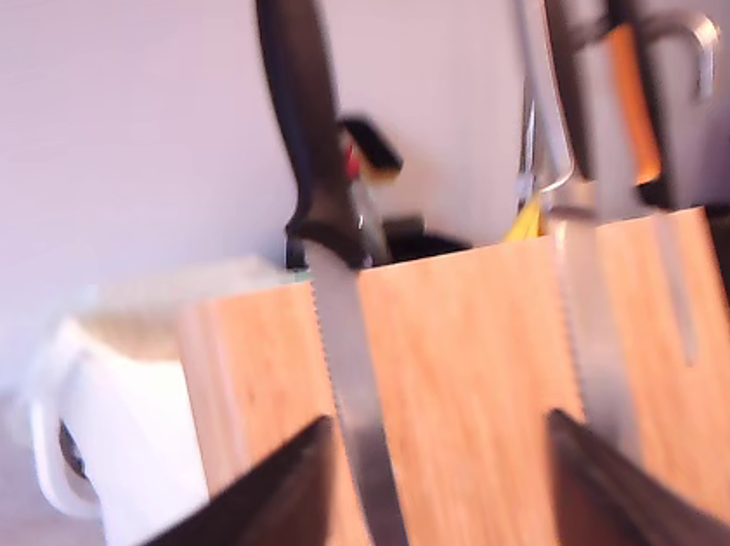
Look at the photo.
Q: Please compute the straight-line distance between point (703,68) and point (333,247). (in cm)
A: 53.4 cm
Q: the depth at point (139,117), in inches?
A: 25.3 in
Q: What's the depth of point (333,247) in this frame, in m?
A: 0.255 m
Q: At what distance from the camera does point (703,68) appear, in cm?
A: 66.2 cm
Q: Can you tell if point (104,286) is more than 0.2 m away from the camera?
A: yes
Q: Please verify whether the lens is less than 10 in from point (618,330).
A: no
